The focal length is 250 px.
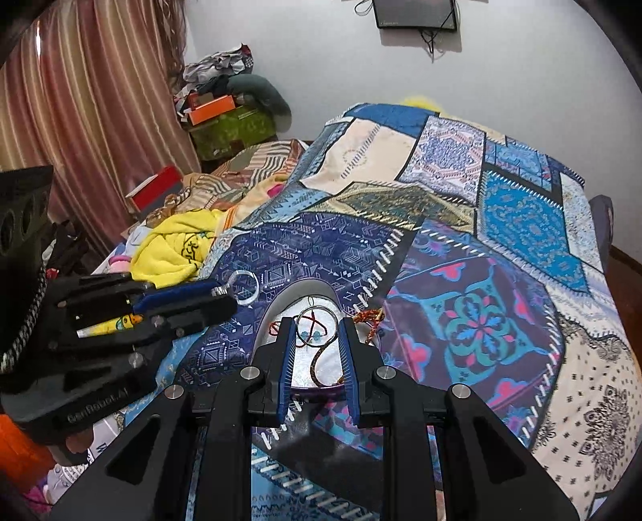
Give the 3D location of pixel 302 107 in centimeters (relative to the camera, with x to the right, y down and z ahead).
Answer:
(-6.8, -103.5, 139.4)

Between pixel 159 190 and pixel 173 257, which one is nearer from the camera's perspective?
pixel 173 257

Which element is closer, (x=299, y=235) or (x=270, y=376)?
(x=270, y=376)

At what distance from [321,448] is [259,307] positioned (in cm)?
14.5

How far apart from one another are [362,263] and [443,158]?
408mm

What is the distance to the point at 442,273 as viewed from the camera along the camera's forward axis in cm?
21.3

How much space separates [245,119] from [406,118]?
1168 millimetres

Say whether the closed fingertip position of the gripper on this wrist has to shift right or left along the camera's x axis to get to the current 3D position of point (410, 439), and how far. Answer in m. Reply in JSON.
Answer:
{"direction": "right", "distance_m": 0.024}

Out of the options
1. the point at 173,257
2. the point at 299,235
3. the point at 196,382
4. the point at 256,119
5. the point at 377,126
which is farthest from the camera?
the point at 256,119

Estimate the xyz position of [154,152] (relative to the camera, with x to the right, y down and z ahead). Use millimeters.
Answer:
(-1110, -794, 1349)

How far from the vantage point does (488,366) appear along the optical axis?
0.154 m

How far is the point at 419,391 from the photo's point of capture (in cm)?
6.8

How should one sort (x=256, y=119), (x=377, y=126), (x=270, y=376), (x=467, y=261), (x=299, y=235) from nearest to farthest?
(x=270, y=376) → (x=467, y=261) → (x=299, y=235) → (x=377, y=126) → (x=256, y=119)

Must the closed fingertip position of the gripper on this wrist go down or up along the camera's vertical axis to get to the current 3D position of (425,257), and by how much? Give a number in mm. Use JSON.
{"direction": "up", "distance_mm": 44}

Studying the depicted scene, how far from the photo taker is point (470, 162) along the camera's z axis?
44.7 centimetres

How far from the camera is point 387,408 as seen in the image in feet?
0.216

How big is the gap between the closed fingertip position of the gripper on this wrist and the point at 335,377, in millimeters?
58

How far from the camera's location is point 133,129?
1.170 meters

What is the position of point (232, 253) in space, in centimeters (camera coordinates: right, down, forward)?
(-10.3, -1.5, 30.5)

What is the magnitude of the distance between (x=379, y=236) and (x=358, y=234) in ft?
0.076

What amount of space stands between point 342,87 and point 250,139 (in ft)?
2.200

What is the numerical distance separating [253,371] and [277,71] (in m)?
1.770

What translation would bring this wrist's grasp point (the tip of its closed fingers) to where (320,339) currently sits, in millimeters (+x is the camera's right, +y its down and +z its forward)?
(5, 22, 60)

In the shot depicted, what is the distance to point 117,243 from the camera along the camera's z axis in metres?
1.312

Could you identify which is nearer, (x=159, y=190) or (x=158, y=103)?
(x=159, y=190)

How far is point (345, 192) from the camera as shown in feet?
1.398

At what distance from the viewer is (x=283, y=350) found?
0.305 feet
